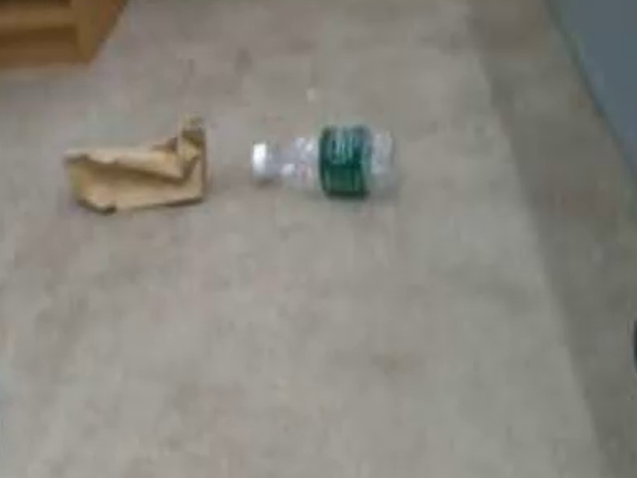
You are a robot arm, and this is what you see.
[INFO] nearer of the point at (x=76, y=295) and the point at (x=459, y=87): the point at (x=76, y=295)
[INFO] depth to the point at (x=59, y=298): 876 millimeters
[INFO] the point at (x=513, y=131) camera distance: 1091 millimeters
